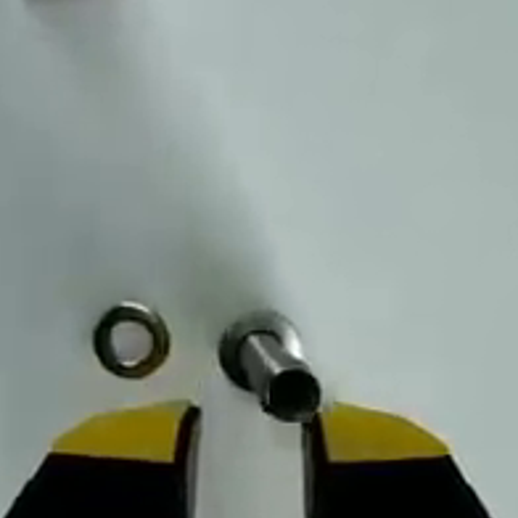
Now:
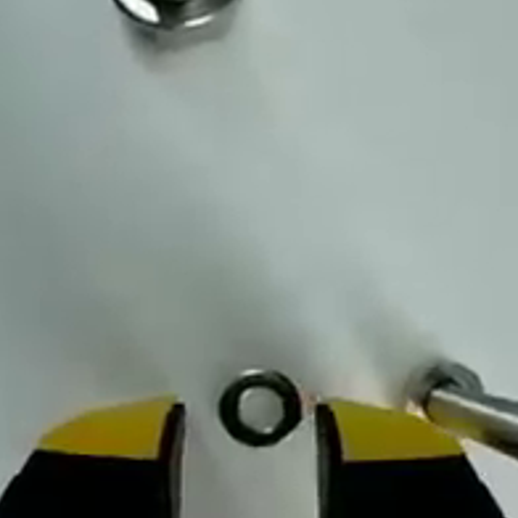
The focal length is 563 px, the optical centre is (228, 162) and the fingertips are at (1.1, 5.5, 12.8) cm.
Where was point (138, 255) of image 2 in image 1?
[14, 183]
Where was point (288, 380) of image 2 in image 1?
[159, 318]
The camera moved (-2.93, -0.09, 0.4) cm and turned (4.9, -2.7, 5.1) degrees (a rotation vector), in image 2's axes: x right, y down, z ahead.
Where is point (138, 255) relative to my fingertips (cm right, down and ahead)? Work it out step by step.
Same point in image 1: (14, 183)
Lens distortion: too large to triangulate
Depth by eye ≈ 13.4 cm
Right of the camera = (x - centre x) · depth / focal length = (138 - 228) · 13.4 / 563 = -2.1 cm
Down from the camera = (y - centre y) · depth / focal length = (255 - 162) · 13.4 / 563 = 2.2 cm
From the fingertips = (right, down, depth) - fingertips = (-2.1, 2.2, 13.4) - (1.1, 5.5, 12.8) = (-3.2, -3.3, 0.6) cm
Would the fingertips close on that exact spot? no
